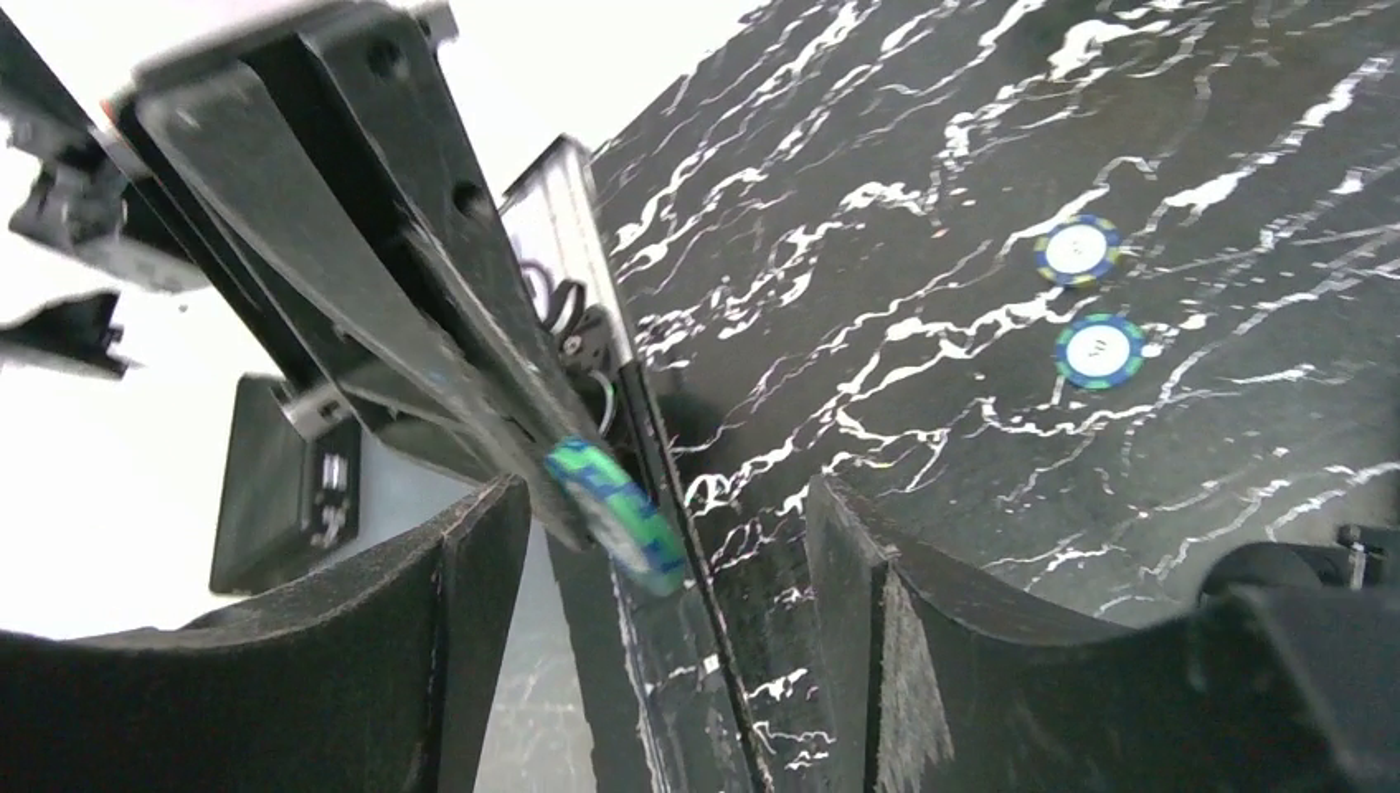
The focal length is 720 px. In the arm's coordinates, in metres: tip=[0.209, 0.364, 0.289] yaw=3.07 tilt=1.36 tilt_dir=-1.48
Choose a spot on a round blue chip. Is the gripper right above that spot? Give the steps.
Round blue chip: pixel (1100, 342)
Where the gripper would land: (1021, 620)
Error right in the image ≈ 0.065 m
Error up in the image ≈ 0.128 m
Image right, in the arm's axes = (cos(yaw), sin(yaw)) = (cos(3.07), sin(3.07)) = (-0.997, 0.072)
Image up, in the arm's axes = (-sin(yaw), cos(yaw)) = (-0.072, -0.997)
Move = error right * image right + error up * image up = 0.065 * (-0.997, 0.072) + 0.128 * (-0.072, -0.997) = (-0.074, -0.123) m
New position = tip + move = (0.209, 0.364) + (-0.074, -0.123) = (0.135, 0.241) m
Distance to move = sqrt((-0.074)^2 + (-0.123)^2) = 0.144 m
Lined up (within 0.02 m)? 0.144 >= 0.02, so no
